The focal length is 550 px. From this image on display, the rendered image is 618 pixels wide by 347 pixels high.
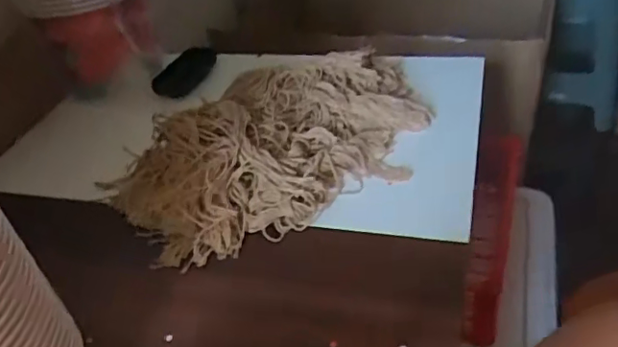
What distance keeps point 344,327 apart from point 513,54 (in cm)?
83.6

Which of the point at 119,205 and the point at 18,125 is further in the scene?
the point at 18,125

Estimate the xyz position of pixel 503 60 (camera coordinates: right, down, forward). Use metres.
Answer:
(0.382, -0.221, 1.076)

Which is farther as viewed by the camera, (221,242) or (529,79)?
(529,79)

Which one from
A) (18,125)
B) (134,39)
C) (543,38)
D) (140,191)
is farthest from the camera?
(543,38)

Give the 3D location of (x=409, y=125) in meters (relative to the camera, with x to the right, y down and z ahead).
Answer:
(0.116, -0.056, 0.635)

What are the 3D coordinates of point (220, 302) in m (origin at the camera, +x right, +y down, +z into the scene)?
(-0.076, 0.110, 0.469)

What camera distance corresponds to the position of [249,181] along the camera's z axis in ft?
1.801

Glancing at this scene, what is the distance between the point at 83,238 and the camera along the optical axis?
1.781 feet

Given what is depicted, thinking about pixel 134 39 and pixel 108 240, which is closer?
pixel 108 240

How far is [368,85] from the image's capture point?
0.677 metres

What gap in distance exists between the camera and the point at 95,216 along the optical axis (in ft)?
1.879

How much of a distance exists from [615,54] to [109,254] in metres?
2.387

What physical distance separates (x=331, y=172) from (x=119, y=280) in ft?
0.763

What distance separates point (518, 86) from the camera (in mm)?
1107

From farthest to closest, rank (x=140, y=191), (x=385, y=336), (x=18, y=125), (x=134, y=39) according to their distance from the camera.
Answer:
(x=18, y=125)
(x=134, y=39)
(x=140, y=191)
(x=385, y=336)

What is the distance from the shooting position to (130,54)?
2.379ft

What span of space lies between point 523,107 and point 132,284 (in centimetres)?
88.4

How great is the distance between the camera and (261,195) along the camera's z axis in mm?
536

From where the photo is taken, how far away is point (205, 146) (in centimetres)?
56.3

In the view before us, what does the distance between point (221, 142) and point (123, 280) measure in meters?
0.166

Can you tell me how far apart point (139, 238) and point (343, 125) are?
25.6 cm

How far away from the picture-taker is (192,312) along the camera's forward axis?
466mm
